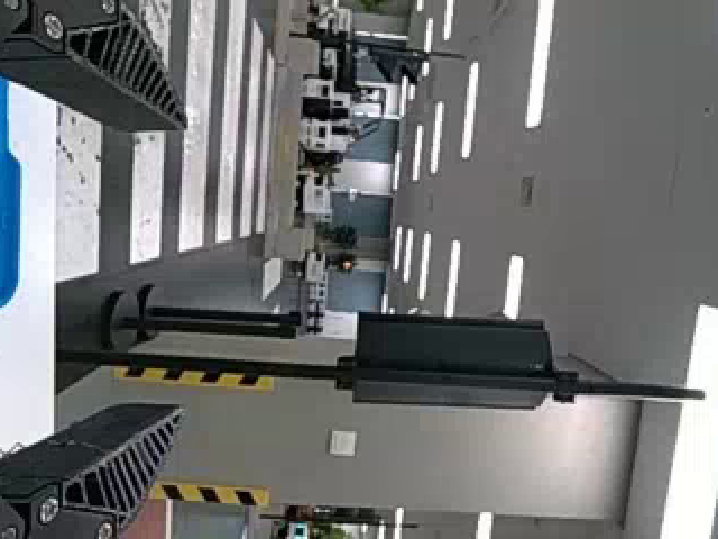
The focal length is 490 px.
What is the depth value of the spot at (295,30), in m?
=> 6.669 m
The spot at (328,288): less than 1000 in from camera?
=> Yes
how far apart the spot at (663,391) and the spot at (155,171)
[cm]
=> 267.8 cm
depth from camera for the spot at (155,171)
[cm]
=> 277.5 cm
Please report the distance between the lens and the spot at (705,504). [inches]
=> 79.0 in
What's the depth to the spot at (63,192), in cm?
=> 188.4 cm
